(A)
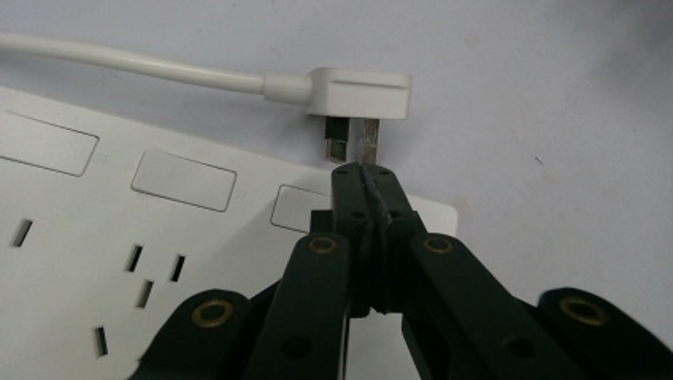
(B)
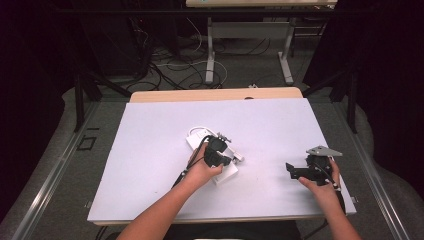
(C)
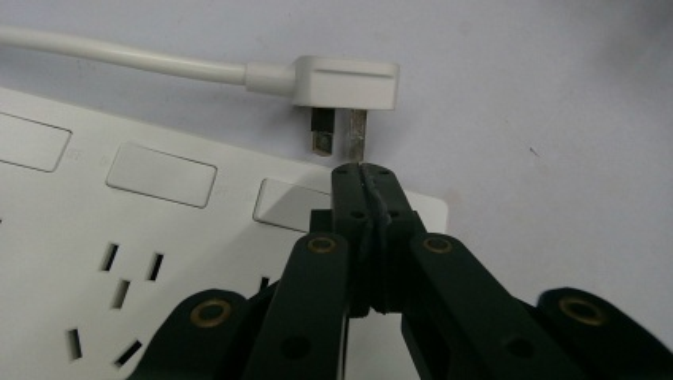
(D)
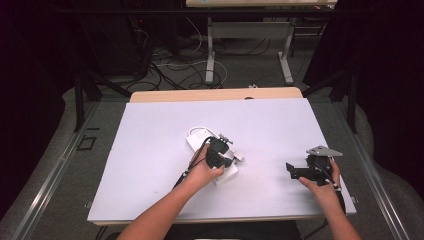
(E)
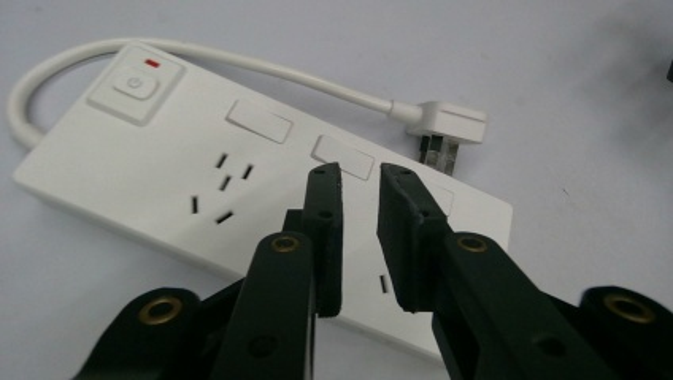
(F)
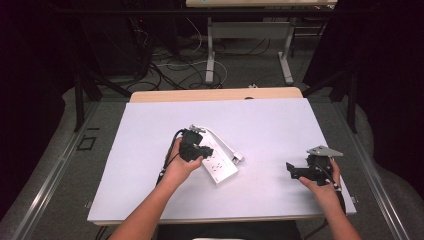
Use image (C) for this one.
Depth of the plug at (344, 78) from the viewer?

~11.2 centimeters

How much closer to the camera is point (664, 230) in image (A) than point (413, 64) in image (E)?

6.5 centimeters

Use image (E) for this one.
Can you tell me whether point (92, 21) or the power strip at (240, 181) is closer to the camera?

The power strip at (240, 181)

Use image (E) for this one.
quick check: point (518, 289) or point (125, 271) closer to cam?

Point (518, 289)

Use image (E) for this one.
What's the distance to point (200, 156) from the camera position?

~15.6 centimeters

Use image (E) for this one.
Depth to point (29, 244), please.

~15.1 centimeters

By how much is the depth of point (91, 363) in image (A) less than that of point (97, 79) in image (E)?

6.6 centimeters

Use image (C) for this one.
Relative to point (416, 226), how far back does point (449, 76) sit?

~7.9 centimeters

